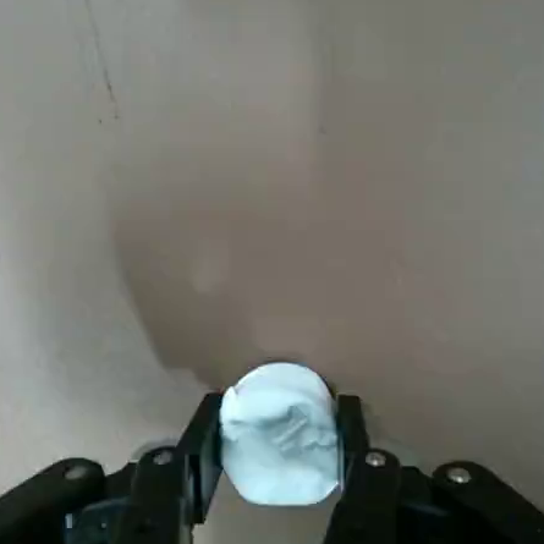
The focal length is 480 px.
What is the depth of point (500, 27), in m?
0.124
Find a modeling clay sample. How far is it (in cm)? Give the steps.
Location: (278, 432)
Endpoints: (278, 362), (282, 505)
Size in pixels = sqrt((282 - 278)**2 + (505 - 362)**2) = 143 px
True size ~ 4.3 cm
Depth = focal length * true size / size in pixels = 480 * 4.3 / 143 = 14.4 cm
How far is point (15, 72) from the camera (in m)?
0.127
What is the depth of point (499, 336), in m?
0.152
